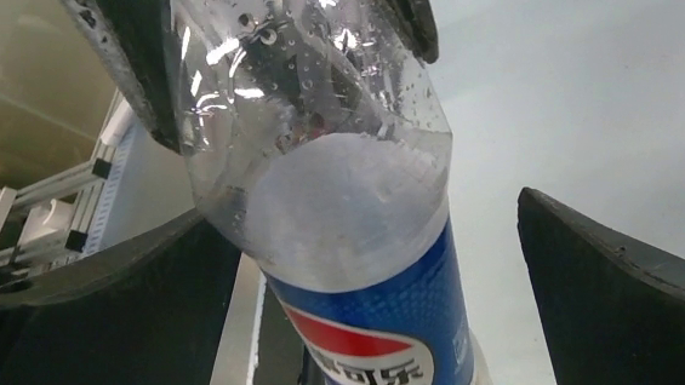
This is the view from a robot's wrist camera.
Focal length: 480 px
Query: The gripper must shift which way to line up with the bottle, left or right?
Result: left
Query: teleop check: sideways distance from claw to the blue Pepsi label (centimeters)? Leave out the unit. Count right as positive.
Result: 0.2
